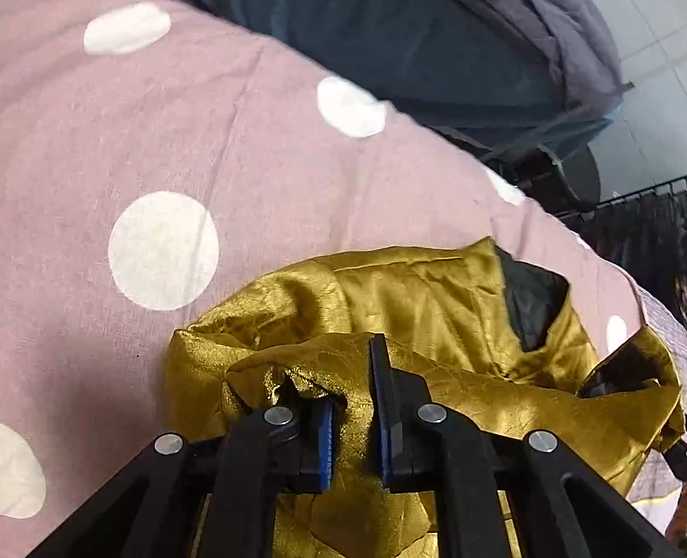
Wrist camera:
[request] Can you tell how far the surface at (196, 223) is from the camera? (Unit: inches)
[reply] Its depth is about 8 inches.
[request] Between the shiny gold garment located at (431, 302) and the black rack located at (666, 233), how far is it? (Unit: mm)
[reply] Approximately 1173 millimetres.
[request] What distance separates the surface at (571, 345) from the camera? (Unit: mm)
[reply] The surface at (571, 345) sits about 291 millimetres away.
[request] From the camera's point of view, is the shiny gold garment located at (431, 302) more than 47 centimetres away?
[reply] nope
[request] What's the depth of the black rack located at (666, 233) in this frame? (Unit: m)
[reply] Estimated at 0.83 metres.
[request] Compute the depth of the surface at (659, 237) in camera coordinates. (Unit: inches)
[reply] It's roughly 34 inches from the lens.
